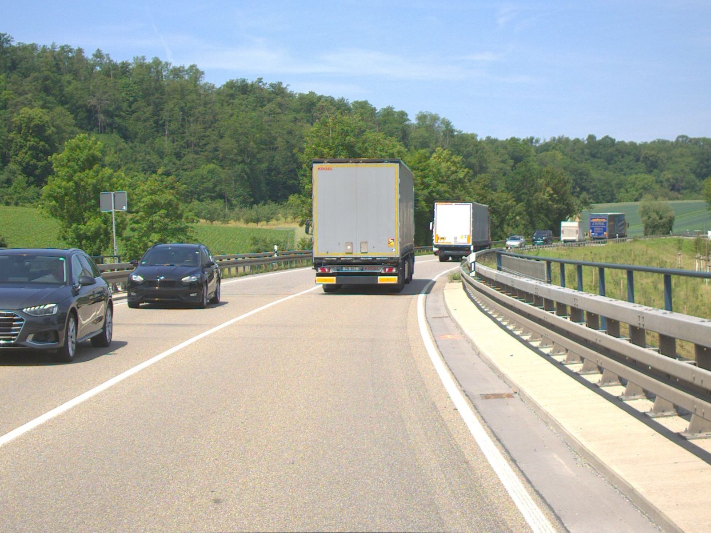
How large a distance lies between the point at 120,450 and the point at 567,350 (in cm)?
878

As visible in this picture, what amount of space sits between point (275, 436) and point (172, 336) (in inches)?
498

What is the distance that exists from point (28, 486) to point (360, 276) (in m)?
34.0

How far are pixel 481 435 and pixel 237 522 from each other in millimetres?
4348

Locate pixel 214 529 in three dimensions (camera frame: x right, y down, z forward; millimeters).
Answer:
(-760, 1408, 8189)

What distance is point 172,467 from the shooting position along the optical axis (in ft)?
33.9

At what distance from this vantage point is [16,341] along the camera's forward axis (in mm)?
19478

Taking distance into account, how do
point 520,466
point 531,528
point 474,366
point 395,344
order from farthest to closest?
point 395,344, point 474,366, point 520,466, point 531,528

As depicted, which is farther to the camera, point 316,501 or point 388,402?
point 388,402

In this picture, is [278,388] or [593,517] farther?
[278,388]

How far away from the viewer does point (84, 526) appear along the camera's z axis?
8.18 m

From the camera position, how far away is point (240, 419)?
13304 mm

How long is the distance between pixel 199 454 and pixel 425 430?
2411mm

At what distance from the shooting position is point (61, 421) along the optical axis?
13070mm

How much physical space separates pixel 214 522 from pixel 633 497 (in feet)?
8.64

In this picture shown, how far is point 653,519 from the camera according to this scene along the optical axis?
27.9 ft

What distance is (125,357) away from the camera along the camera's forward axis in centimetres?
2040

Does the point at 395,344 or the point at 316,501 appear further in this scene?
the point at 395,344

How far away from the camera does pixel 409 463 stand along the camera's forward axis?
10.9m

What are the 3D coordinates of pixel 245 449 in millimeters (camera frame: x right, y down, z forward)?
(-822, 1357, 11350)

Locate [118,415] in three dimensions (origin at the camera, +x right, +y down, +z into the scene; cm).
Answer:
(-211, 133, 1356)

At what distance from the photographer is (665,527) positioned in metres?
8.17

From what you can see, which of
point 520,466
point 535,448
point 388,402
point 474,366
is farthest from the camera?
point 474,366
